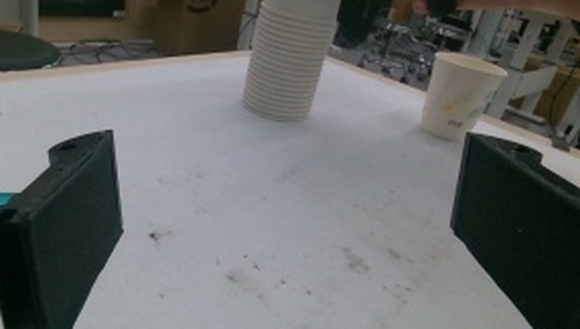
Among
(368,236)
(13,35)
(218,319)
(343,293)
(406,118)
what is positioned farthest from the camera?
(13,35)

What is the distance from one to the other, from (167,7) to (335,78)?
2384mm

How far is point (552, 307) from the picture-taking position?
0.080 m

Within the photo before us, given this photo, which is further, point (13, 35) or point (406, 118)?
point (13, 35)

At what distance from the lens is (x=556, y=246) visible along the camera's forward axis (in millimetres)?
79

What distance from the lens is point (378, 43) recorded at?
3.792m

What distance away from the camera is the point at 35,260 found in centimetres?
6.4

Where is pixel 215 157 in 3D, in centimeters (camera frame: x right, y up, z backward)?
(-5.8, 0.6, -33.6)

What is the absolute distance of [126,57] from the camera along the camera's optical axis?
2.537m

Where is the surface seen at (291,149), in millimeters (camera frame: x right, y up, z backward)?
(0, 13, -380)

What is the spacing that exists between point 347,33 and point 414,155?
3.412 m

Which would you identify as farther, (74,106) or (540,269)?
(74,106)

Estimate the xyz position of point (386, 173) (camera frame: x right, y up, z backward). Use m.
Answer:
(0.080, -0.007, -0.381)

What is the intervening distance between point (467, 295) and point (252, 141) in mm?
198

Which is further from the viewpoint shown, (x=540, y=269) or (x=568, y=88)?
(x=568, y=88)

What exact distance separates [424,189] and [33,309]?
13.40 inches

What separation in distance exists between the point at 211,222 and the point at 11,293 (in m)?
0.199

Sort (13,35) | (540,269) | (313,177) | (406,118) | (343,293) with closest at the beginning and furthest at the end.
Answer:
(540,269) → (343,293) → (313,177) → (406,118) → (13,35)

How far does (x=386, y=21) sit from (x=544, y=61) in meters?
1.236

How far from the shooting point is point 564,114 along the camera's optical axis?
3.105 metres

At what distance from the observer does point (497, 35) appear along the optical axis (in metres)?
4.486

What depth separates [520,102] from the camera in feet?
10.566

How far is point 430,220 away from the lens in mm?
329
